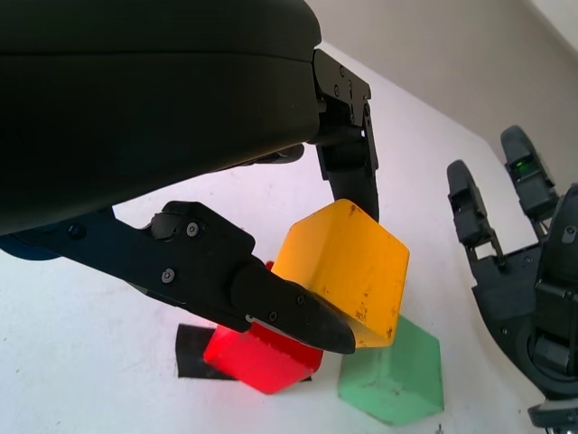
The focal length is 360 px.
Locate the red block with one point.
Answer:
[256, 353]

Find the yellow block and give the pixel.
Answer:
[347, 270]

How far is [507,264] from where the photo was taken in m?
0.171
